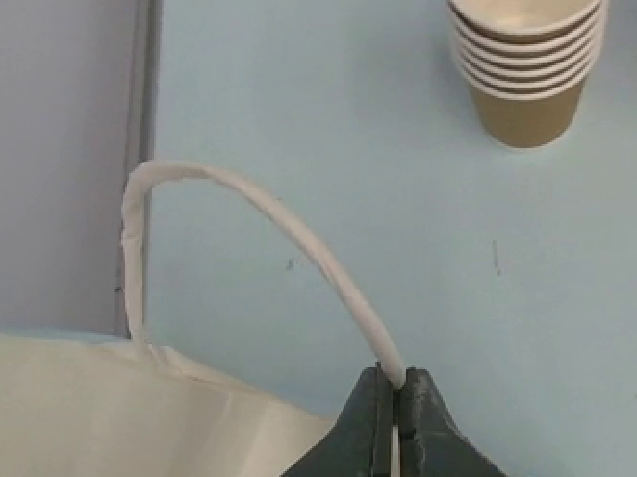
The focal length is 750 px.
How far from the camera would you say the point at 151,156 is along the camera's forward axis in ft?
1.94

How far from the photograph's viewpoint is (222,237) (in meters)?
0.54

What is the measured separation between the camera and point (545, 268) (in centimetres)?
46.8

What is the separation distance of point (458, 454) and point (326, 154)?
1.491 ft

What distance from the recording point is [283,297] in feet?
1.66

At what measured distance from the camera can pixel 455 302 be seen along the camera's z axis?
1.560 ft

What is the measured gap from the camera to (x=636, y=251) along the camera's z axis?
1.500 feet

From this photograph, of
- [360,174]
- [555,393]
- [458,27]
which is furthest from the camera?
[360,174]

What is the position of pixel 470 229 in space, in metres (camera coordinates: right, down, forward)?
(0.101, -0.006, 0.491)

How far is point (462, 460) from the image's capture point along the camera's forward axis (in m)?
0.09

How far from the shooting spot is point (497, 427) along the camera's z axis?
0.44 metres

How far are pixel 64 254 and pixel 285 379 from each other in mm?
173

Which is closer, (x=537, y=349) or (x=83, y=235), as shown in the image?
(x=537, y=349)

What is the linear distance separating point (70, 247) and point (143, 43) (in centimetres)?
19.5

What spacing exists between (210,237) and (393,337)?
0.15 metres

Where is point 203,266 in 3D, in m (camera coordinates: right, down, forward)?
(-0.078, 0.020, 0.531)

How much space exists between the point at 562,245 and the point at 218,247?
0.23 meters

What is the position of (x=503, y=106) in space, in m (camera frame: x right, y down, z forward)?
(0.111, -0.078, 0.446)

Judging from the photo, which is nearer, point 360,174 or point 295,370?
point 295,370

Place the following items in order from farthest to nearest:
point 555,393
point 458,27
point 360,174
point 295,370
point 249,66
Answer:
point 249,66, point 360,174, point 295,370, point 555,393, point 458,27

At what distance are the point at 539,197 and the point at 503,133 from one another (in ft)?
0.16

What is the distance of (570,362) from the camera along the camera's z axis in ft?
1.45
